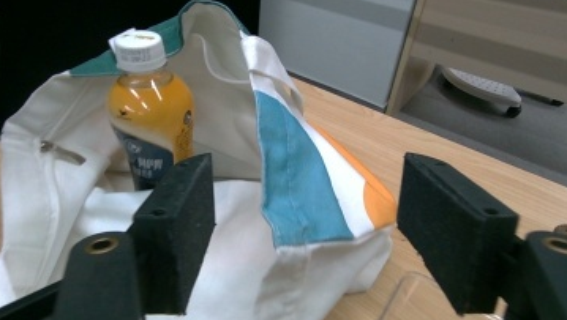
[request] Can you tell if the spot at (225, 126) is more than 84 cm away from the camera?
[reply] no
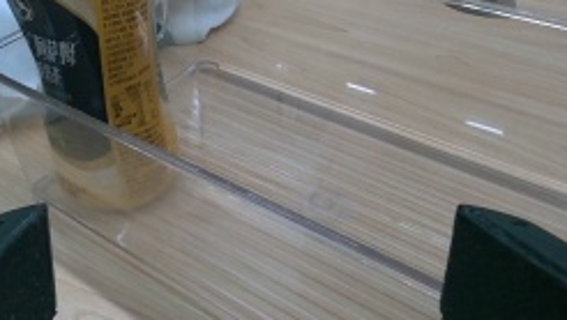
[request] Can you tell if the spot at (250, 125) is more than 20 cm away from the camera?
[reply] yes
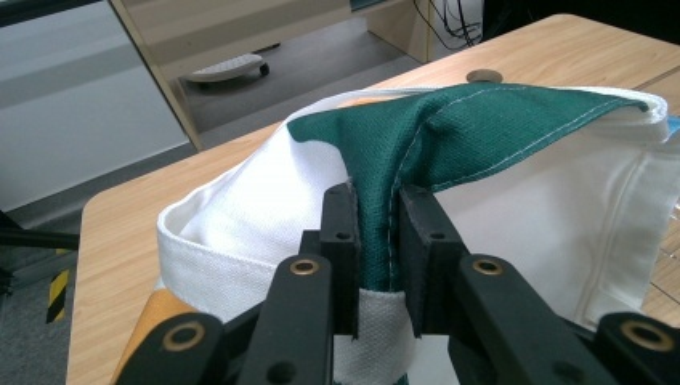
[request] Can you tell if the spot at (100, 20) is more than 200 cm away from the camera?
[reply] no
